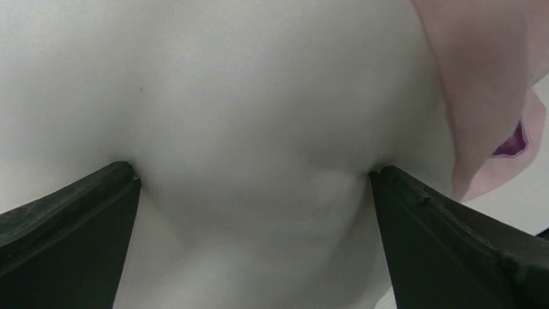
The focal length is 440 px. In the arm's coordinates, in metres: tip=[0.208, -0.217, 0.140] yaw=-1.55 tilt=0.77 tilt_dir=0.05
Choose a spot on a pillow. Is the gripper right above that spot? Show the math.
Pillow: pixel (148, 27)
Spot straight below the gripper: (255, 172)
Gap right in the image ≈ -0.033 m
Gap up in the image ≈ 0.048 m
Image right, in the arm's axes = (cos(yaw), sin(yaw)) = (cos(-1.55), sin(-1.55)) = (0.021, -1.000)
Image up, in the arm's axes = (-sin(yaw), cos(yaw)) = (1.000, 0.021)
Move = gap right × image right + gap up × image up = -0.033 × (0.021, -1.000) + 0.048 × (1.000, 0.021) = (0.047, 0.034) m
Goal = tip + move = (0.208, -0.217) + (0.047, 0.034) = (0.255, -0.183) m
Length of the move = √(0.047² + 0.034²) = 0.058 m
Lined up (within 0.02 m)? 0.058 ≥ 0.02, so no
